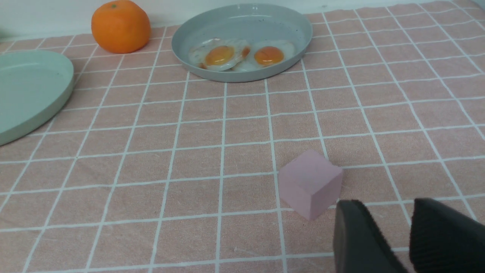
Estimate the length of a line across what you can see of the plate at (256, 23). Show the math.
True size ≈ 17.9 cm
Opposite edges: (171, 43), (309, 43)
Apparent size = 309 − 171 = 138 px
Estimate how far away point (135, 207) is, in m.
0.286
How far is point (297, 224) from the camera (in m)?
0.260
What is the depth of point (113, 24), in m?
0.445
